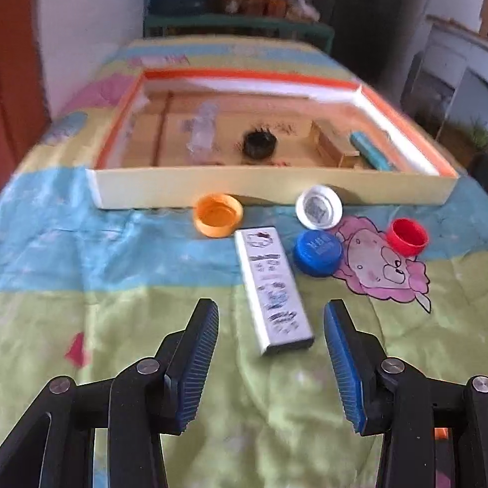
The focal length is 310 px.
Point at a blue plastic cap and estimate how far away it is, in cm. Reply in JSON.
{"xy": [319, 251], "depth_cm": 18.2}
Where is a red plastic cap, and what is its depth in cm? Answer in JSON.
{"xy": [407, 237], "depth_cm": 21.7}
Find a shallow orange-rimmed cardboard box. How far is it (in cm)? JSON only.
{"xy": [429, 179], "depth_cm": 23.6}
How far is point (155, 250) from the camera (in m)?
0.176
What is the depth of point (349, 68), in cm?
219.2
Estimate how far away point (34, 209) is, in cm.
18.1
